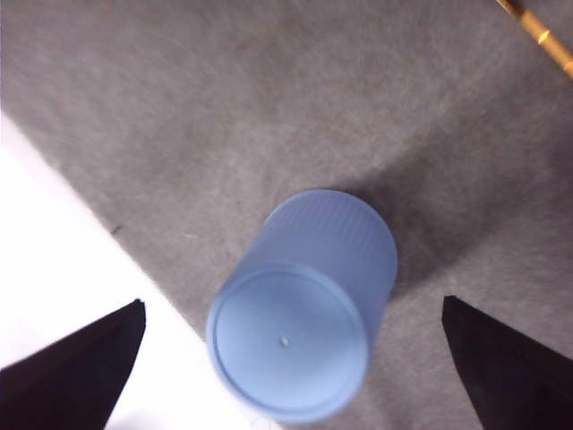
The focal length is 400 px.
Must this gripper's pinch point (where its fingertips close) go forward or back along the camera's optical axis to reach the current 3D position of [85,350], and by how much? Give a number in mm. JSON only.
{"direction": "back", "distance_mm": 31}

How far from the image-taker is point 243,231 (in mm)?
248

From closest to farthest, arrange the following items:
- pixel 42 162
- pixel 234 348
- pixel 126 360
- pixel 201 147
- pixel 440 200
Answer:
pixel 126 360, pixel 234 348, pixel 440 200, pixel 201 147, pixel 42 162

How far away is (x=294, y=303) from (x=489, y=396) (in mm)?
58

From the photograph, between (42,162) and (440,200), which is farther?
(42,162)

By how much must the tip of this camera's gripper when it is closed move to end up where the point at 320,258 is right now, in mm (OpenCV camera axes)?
(8, -14, 17)

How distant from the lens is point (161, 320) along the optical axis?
269mm

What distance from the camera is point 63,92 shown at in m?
0.260

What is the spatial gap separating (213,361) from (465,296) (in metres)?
0.151

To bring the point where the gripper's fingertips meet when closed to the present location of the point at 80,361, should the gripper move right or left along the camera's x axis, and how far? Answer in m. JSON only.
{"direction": "left", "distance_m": 0.049}

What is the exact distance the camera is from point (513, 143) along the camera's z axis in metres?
0.211

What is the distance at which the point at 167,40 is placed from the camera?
24.1 cm

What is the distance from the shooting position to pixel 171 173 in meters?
0.252

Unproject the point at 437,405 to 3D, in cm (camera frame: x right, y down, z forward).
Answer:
(8.4, 11.3, 23.9)

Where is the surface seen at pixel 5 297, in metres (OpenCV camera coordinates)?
(-0.208, 0.061, 0.293)

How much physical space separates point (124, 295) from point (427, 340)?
196mm

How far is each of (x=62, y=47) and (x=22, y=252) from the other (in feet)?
0.464

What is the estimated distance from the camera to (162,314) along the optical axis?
268 mm

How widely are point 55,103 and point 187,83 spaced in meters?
0.092

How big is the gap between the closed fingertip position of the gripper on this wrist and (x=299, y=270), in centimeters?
1.4

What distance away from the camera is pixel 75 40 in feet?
0.831

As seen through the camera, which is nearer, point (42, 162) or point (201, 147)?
point (201, 147)

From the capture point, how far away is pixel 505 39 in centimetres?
20.5

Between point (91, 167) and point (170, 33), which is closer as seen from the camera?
point (170, 33)

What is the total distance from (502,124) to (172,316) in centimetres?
22.7

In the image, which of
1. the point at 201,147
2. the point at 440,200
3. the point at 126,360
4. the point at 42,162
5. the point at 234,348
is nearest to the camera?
the point at 126,360

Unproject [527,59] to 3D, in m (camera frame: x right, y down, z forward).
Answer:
(0.118, -0.078, 0.204)
